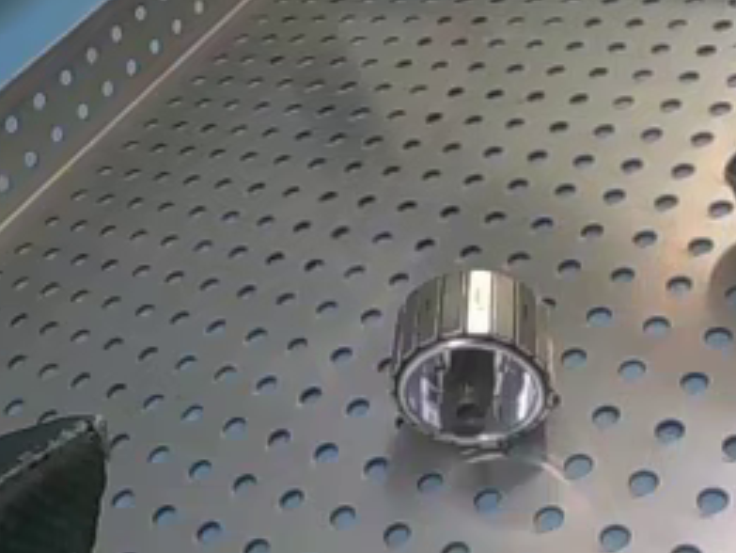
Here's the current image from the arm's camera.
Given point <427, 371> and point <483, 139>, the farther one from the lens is point <483, 139>.
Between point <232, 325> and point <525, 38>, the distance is 14.7 centimeters.
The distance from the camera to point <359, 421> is 27.0 centimeters.
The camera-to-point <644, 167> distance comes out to 30.9 centimeters.
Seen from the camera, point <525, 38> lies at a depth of 38.1 centimeters.
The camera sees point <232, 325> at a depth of 31.3 centimeters.
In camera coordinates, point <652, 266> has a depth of 27.7 centimeters.
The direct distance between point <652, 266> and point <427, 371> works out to 6.9 centimeters.
